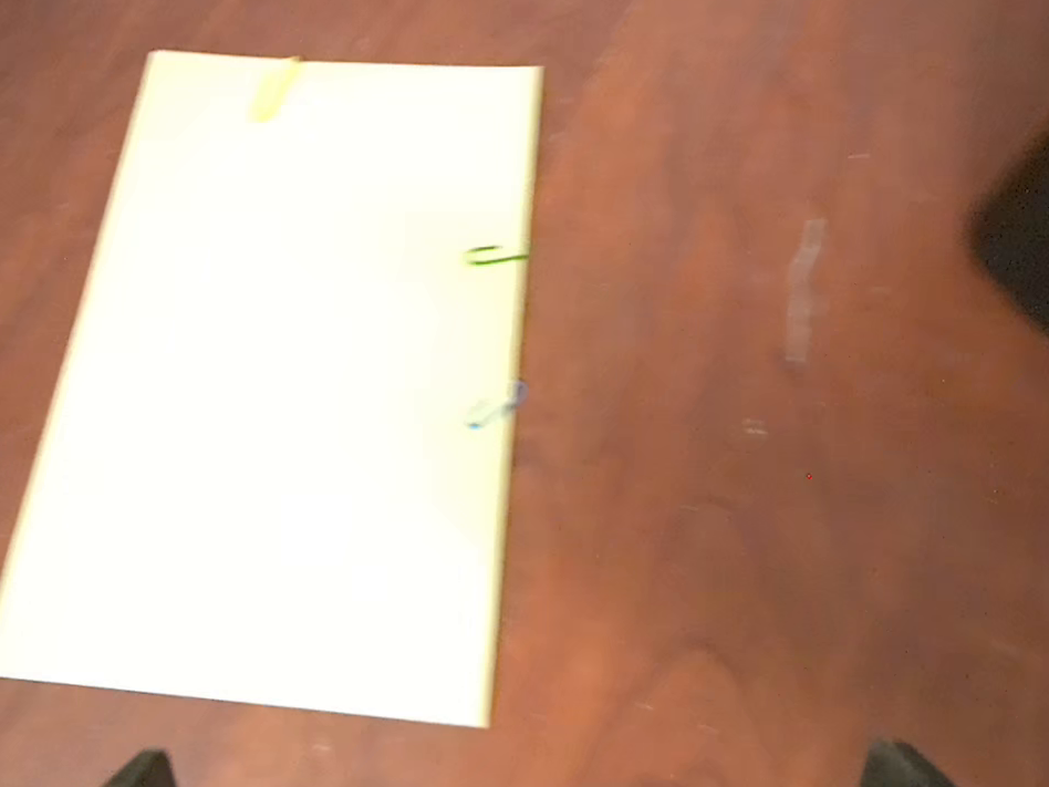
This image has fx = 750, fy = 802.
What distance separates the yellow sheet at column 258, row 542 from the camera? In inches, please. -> It's roughly 9.0 in from the lens.
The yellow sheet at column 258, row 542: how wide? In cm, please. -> Roughly 14.8 cm.
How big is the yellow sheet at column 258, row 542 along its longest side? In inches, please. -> 8.2 in, roughly.
